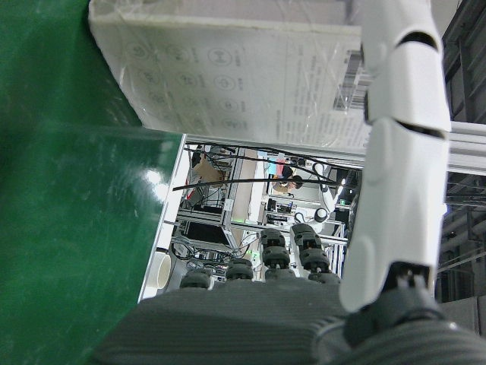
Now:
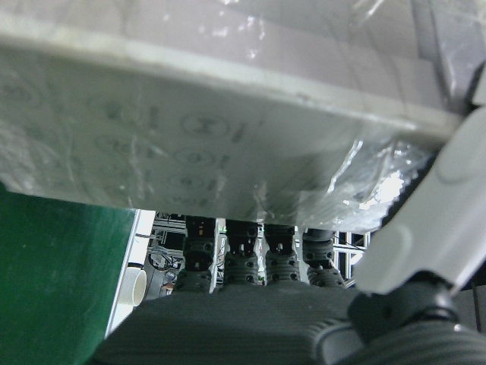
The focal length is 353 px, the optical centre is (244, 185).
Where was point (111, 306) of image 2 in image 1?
[145, 276]
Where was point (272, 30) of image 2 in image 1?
out of view
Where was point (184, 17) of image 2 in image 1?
out of view
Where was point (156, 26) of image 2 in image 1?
out of view
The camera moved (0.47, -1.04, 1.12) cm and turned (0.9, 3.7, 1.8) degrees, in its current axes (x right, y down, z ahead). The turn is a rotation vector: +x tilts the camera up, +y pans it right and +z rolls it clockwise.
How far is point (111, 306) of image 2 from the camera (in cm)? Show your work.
In image 1: (145, 276)
Lens distortion: small
Corrected for the turn = (145, 276) rotated by (-0.9, -3.7, -1.8) degrees = (123, 287)
Shift in y = 287 - 306 = -19 px
Pixels from centre = 287 - 185 = 102 px
Depth = (focal length * move down - pixels from centre * move ahead) / shift = (353 * (-1.04) - 102 * 1.12) / (-19) = (-367.12 - 114.24) / (-19) = -481.36 / (-19) = 25.3 cm
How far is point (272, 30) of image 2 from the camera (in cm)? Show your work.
In image 1: out of view, so can't triangulate
Estimated depth ~ 7.2 cm
